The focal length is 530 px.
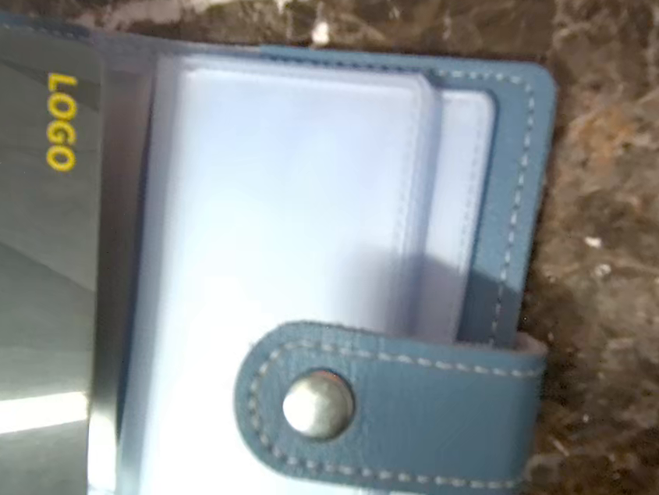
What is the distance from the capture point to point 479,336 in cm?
8.6

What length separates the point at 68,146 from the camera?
104 mm

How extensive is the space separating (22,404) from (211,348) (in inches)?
1.34

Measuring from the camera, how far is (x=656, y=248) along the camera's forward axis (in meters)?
0.076

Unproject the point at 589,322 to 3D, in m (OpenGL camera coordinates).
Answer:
(0.044, -0.012, -0.081)

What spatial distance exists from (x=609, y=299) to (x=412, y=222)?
3.5 cm

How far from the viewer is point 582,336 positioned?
8.1 cm

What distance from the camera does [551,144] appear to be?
85mm

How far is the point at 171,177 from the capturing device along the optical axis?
11.9cm

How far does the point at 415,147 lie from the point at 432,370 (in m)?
0.036

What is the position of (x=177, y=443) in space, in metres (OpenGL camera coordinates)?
(-0.031, -0.040, -0.119)

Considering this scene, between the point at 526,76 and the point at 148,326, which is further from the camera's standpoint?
the point at 148,326

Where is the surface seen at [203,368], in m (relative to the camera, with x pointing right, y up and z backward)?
(-0.025, -0.024, -0.115)

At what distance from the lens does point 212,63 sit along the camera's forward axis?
4.49 inches

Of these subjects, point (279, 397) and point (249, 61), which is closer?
point (279, 397)

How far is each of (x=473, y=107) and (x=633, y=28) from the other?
0.092ft

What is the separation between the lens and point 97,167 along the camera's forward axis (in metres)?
0.105

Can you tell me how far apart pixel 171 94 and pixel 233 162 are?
21 mm

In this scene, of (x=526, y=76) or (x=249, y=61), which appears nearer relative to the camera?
(x=526, y=76)

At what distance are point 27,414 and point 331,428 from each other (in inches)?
2.58

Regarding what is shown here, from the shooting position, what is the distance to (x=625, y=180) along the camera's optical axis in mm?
79

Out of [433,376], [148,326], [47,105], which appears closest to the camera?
[433,376]

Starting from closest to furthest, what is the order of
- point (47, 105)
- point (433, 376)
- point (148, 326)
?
point (433, 376) → point (47, 105) → point (148, 326)
